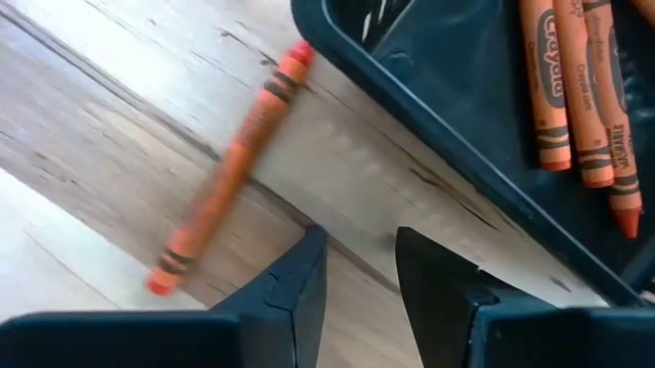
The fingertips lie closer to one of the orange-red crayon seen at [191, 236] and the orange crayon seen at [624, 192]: the orange-red crayon.
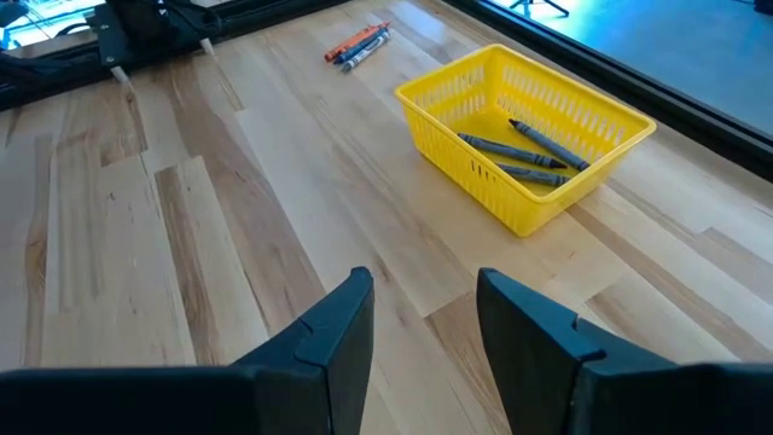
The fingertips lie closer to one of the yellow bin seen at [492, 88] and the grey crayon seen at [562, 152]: the grey crayon.
